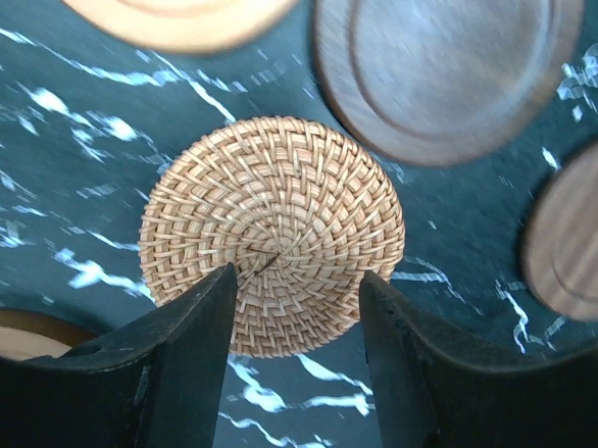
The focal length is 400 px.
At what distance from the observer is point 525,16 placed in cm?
12.8

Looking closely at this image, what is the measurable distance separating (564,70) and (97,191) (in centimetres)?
17.2

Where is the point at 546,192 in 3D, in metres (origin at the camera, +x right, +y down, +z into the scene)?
(0.098, -0.013, 0.157)

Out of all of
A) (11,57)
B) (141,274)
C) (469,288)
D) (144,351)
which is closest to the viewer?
(144,351)

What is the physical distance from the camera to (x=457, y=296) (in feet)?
0.577

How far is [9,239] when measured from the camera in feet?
0.461

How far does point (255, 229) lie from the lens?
5.50 inches

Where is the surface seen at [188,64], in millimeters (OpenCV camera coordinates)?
(-35, -50, 127)

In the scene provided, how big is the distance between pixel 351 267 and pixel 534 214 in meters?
0.079

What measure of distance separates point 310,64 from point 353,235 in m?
0.059

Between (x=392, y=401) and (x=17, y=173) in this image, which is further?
(x=17, y=173)

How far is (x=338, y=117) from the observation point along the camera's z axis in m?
0.136

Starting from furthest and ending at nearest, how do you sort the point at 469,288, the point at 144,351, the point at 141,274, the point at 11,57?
the point at 469,288, the point at 141,274, the point at 11,57, the point at 144,351

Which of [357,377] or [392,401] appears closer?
[392,401]

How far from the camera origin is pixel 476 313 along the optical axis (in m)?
0.181

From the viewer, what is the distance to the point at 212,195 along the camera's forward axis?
13.3 centimetres

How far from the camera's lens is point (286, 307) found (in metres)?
0.154

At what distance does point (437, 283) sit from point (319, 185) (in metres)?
0.075

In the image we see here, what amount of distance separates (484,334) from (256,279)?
0.114 metres

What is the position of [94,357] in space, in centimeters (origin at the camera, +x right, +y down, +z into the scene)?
(-3.4, 2.2, 6.5)

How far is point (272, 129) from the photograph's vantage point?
0.417 feet

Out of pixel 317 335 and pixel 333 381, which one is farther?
pixel 333 381
